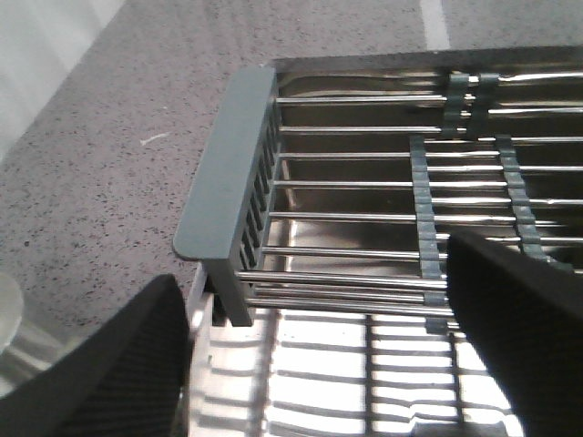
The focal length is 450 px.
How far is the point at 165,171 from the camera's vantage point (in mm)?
321

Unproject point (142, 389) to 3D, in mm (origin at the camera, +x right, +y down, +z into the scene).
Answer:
(-27, 37, 90)

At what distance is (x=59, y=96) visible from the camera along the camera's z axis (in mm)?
375

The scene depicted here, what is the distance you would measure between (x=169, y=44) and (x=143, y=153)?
0.162 metres

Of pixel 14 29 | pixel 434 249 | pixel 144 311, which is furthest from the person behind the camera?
pixel 14 29

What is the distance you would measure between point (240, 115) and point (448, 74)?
0.167 m

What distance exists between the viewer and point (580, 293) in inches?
3.05

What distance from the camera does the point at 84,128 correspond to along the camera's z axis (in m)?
0.350

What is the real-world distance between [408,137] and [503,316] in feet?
1.033

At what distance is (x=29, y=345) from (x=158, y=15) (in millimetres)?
404

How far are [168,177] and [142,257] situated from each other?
6.9 centimetres

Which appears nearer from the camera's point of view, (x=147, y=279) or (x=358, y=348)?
(x=147, y=279)

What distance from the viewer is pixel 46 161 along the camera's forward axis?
0.322m

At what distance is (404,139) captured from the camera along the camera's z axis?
0.393 metres

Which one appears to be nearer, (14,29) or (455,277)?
(455,277)

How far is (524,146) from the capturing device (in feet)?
1.187

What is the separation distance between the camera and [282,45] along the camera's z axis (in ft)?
1.362

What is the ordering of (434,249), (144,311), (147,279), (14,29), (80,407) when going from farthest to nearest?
(14,29) > (434,249) > (147,279) > (144,311) > (80,407)

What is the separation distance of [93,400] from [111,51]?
41.4 centimetres

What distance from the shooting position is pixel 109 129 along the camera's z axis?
351 mm

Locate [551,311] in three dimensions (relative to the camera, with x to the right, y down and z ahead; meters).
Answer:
(0.045, 0.019, 0.076)

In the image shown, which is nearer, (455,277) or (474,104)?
(455,277)

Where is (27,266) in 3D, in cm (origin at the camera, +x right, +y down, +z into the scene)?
(-14.4, 3.8, 26.0)
